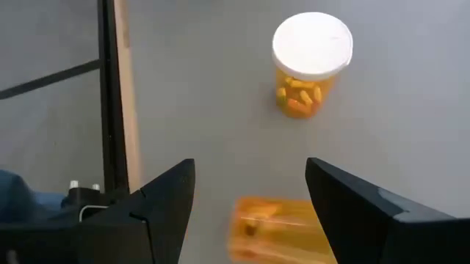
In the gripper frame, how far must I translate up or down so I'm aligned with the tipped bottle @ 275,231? 4.6 centimetres down
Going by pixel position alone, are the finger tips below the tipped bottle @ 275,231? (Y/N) N
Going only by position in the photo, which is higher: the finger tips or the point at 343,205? the finger tips
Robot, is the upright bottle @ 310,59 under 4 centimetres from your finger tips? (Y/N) N
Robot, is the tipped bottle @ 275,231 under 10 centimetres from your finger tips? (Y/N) Y
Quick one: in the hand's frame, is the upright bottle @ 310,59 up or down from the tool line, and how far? 4.7 centimetres up
